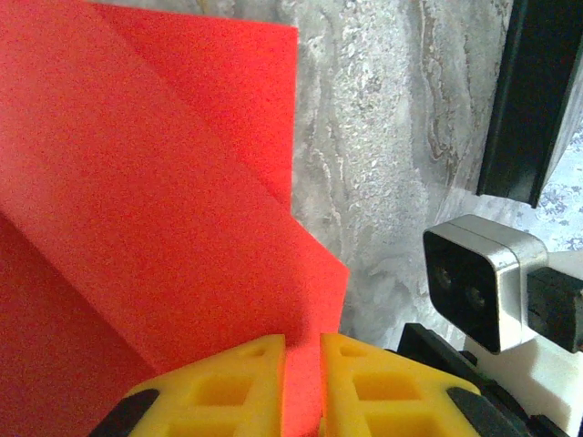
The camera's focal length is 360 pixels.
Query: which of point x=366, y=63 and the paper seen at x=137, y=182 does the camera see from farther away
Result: point x=366, y=63
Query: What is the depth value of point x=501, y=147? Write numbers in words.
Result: ten inches
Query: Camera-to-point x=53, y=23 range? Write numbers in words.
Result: two inches
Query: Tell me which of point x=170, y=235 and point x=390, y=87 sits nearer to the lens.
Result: point x=170, y=235
